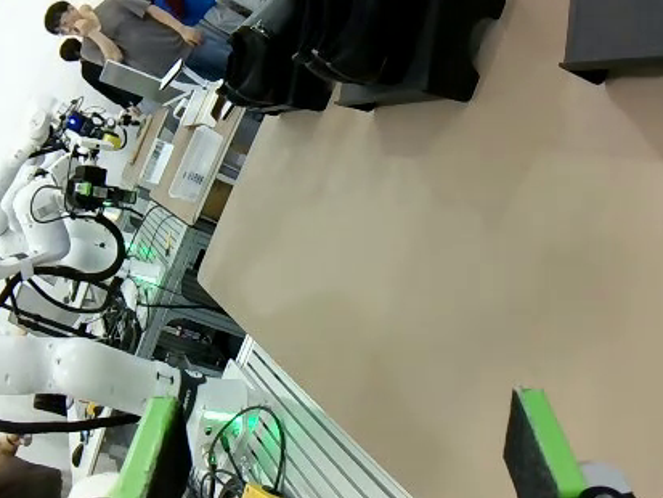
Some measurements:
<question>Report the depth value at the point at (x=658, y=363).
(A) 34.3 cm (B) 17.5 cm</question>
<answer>(A)</answer>
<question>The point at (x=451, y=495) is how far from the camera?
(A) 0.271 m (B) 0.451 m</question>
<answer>(B)</answer>
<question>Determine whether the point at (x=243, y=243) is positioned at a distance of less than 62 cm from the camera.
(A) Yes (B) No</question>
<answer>(B)</answer>
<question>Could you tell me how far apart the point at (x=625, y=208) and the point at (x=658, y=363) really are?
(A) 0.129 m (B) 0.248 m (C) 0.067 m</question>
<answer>(A)</answer>
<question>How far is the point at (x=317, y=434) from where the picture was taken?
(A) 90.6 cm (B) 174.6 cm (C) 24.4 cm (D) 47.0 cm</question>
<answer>(A)</answer>
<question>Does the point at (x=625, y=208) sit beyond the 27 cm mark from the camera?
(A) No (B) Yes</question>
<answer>(B)</answer>
